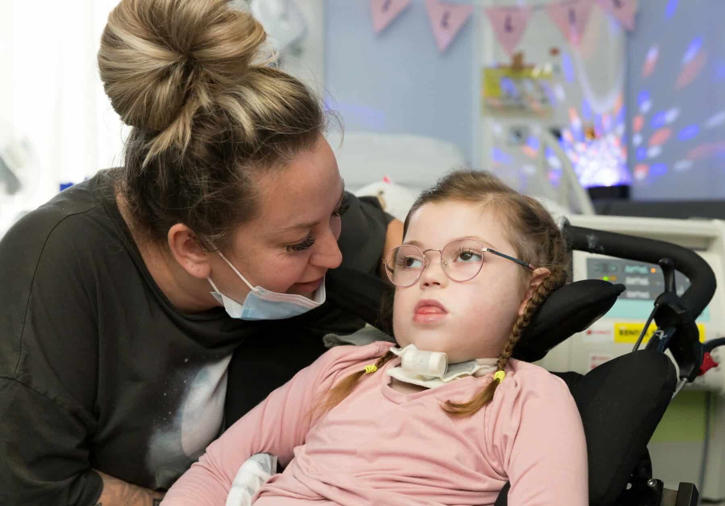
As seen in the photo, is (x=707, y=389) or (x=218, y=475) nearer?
(x=218, y=475)

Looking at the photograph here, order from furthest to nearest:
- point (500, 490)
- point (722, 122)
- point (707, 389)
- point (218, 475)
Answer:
point (722, 122)
point (707, 389)
point (218, 475)
point (500, 490)

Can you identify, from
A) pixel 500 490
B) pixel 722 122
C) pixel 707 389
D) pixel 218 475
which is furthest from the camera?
pixel 722 122

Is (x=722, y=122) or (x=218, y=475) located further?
(x=722, y=122)

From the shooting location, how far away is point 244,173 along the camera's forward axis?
109cm

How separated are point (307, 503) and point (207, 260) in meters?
0.43

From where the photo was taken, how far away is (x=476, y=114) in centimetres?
351

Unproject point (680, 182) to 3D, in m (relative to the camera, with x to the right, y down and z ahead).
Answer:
(1.57, -0.35, 3.41)

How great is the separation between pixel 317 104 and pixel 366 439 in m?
0.55

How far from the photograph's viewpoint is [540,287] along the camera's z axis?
1.11 m

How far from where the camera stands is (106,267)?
1171 millimetres

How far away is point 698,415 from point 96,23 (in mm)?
2041

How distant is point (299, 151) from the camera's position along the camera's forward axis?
1.12m

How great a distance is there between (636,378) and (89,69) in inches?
73.3

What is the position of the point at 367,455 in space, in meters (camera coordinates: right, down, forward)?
(0.01, 0.30, 1.02)

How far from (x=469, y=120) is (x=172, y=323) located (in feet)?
8.57

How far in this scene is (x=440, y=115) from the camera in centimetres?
351

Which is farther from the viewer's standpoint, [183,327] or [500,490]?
[183,327]

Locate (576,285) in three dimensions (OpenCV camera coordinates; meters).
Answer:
(0.34, 0.05, 1.09)

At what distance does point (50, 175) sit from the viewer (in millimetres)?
2061

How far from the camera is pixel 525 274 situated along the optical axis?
1129mm

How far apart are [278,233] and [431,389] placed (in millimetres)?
348

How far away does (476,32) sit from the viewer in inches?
138
